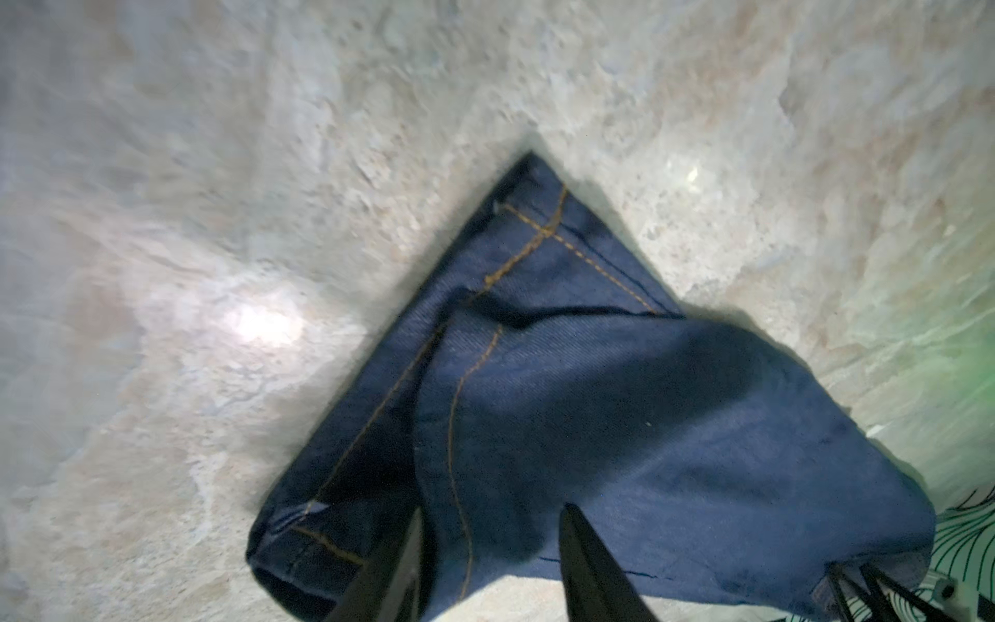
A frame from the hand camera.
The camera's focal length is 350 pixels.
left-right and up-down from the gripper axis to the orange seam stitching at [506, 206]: Right 0.2 in, up 2.8 in.
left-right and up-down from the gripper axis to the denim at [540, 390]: Right 0.8 in, up 0.4 in.
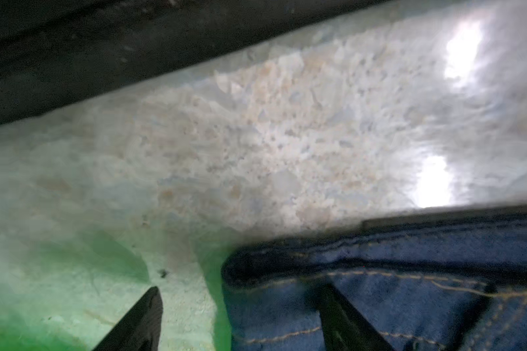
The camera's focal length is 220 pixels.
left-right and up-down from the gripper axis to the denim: Right 2.9 in, up 0.7 in.
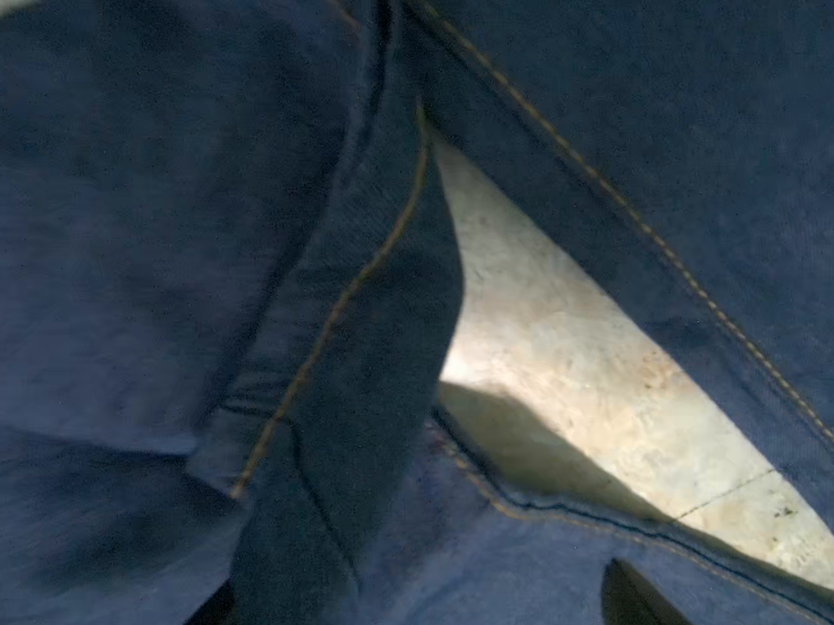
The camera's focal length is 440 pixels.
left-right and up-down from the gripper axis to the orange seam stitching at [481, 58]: Right 0.4 in, up 3.7 in.
